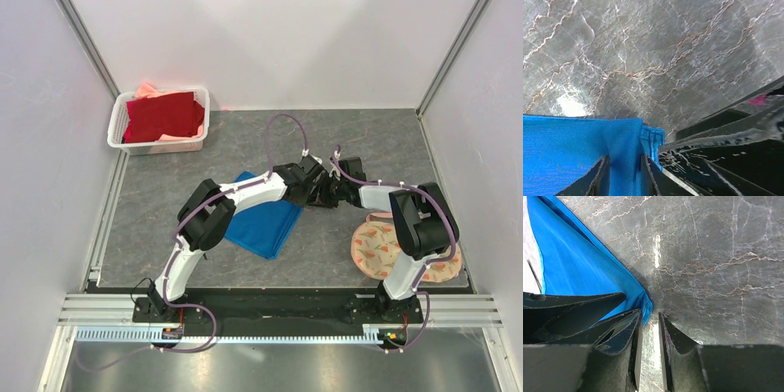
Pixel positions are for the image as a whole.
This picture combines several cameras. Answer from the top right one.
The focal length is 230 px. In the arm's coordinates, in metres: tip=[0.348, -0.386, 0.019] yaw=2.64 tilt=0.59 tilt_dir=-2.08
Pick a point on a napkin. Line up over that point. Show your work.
Napkin: at (523, 149)
Going straight down, the gripper lands at: (624, 161)
Error right in the picture ~ -0.065 m
Error up in the picture ~ 0.008 m
Picture right, in the arm's axes = (cos(yaw), sin(yaw)) = (cos(2.64), sin(2.64)) = (-0.877, 0.481)
Picture up, in the arm's axes = (-sin(yaw), cos(yaw)) = (-0.481, -0.877)
Move = error right * picture right + error up * picture up = -0.065 * (-0.877, 0.481) + 0.008 * (-0.481, -0.877) = (0.053, -0.038) m
Goal = tip + move = (0.348, -0.386) + (0.053, -0.038) = (0.401, -0.424) m
Length of the move = sqrt(0.053**2 + (-0.038)**2) = 0.065 m
Lined up before moving (within 0.02 m)? 0.065 >= 0.02, so no
